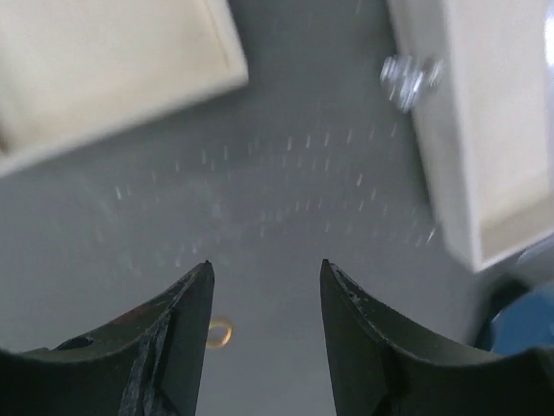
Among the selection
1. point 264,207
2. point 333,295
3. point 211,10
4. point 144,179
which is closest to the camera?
point 333,295

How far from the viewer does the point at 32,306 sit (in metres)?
0.223

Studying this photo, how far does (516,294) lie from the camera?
1.043 feet

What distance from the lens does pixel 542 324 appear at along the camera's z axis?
0.339 meters

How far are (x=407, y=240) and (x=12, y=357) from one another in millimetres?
274

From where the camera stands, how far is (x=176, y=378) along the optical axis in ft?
0.296

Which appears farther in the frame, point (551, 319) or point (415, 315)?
point (551, 319)

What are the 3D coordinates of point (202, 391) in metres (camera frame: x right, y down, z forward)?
(-0.058, 0.142, 0.287)

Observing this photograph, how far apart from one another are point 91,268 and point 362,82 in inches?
7.71

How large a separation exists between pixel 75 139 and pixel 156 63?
5.5 cm

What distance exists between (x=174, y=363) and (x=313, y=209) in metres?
0.172

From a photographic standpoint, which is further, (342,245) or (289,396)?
(289,396)

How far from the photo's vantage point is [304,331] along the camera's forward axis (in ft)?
0.950

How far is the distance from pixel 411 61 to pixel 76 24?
162mm

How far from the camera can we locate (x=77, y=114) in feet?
0.622

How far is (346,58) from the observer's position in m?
0.217

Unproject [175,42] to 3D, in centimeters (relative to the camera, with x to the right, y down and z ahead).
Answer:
(-5.1, -8.2, 19.0)

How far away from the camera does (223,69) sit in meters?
0.201

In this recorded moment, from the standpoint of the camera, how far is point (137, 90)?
0.193m

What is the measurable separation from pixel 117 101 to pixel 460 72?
0.540 ft

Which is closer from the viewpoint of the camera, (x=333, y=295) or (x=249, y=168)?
(x=333, y=295)

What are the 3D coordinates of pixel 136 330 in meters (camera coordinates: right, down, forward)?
(-0.030, 0.026, 0.079)

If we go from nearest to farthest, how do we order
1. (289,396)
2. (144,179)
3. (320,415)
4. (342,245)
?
(144,179), (342,245), (289,396), (320,415)
